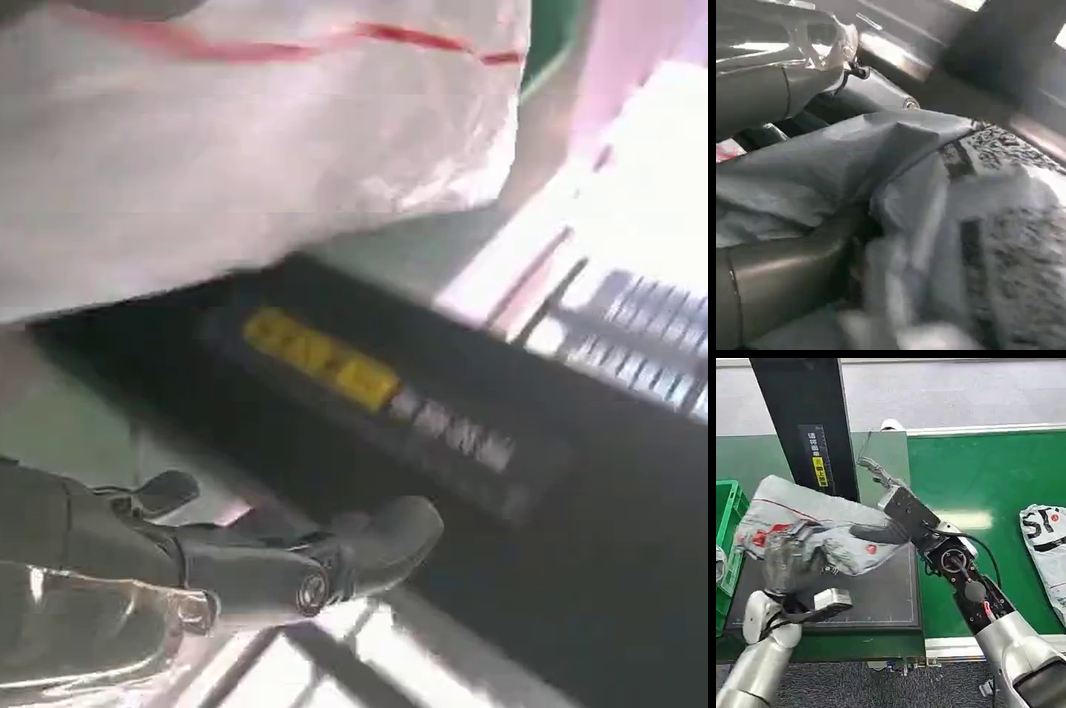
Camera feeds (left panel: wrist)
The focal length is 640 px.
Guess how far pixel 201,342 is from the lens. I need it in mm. Its depth is about 350 mm.
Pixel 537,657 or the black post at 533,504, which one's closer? Should be pixel 537,657.
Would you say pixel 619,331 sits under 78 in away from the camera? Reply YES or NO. NO
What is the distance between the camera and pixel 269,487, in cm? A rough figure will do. The camera is 29 cm from pixel 269,487.
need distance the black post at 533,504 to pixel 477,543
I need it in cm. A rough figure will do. That's roughly 3 cm.
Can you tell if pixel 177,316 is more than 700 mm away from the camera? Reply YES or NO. NO
